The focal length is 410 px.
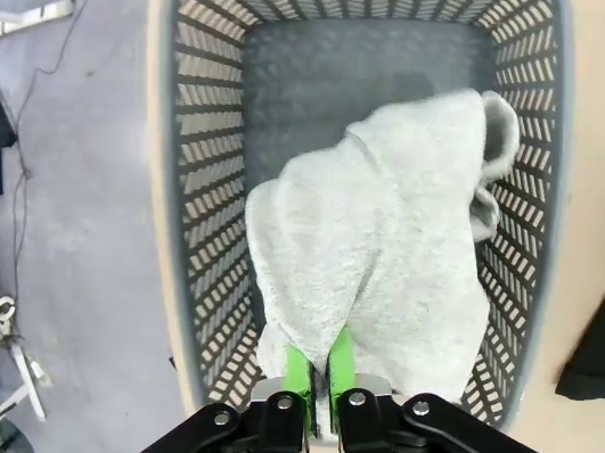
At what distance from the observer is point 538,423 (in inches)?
14.72

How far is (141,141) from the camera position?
1.283 meters

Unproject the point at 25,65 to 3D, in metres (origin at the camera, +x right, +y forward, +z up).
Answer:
(-1.093, 1.276, 0.629)

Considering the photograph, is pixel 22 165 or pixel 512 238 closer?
pixel 512 238

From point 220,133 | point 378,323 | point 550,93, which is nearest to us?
point 378,323

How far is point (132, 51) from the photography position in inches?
47.31

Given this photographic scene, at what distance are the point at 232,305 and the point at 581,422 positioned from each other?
420 mm

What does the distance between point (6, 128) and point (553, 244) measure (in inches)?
70.79

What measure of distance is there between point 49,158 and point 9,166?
26.2cm

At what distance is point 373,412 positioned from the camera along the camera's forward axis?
0.314ft

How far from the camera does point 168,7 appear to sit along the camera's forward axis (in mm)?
198

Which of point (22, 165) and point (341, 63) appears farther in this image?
point (22, 165)

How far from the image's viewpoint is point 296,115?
0.323 metres

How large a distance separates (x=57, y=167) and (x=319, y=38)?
56.14 inches

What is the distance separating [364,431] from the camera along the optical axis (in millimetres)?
89

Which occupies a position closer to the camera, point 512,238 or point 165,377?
point 512,238

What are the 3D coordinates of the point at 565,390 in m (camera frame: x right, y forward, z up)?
(0.266, 0.336, -0.168)

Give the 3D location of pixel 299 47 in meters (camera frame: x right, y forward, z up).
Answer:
(-0.004, 0.307, 0.142)

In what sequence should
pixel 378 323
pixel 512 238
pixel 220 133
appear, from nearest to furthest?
pixel 378 323, pixel 512 238, pixel 220 133

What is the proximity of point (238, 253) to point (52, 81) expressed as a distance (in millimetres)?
1402

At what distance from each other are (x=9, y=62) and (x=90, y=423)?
1750mm

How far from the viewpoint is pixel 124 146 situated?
1.298 meters

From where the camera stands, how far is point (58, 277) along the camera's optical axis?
1.510 meters
